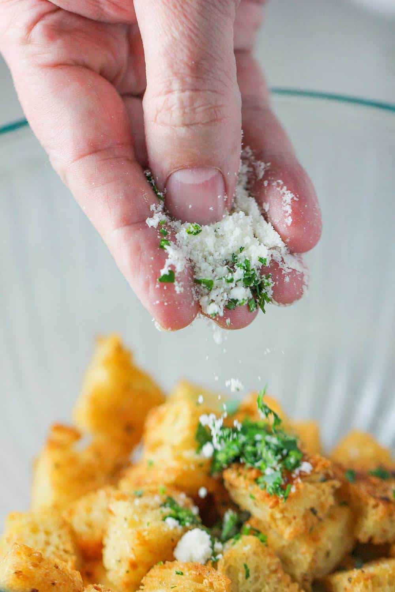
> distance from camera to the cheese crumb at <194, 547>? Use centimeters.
19.0 centimeters
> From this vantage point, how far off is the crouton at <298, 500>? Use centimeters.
19.7 centimeters
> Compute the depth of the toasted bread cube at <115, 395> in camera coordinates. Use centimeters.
25.5 centimeters
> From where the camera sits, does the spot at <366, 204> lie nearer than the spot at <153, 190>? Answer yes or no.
No
